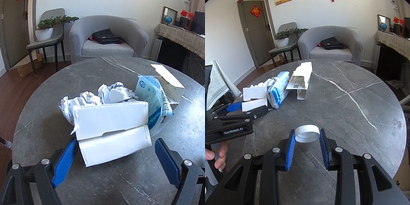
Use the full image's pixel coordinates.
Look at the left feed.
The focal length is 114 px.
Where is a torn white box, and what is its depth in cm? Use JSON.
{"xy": [170, 84], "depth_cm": 14.5}
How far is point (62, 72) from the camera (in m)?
0.244
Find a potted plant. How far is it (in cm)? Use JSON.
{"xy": [46, 30], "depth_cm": 84.1}
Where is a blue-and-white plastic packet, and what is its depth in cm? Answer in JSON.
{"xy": [153, 100], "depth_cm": 12.7}
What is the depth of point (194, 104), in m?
0.215
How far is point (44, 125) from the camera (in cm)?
13.9
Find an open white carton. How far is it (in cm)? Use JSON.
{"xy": [115, 133], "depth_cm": 11.0}
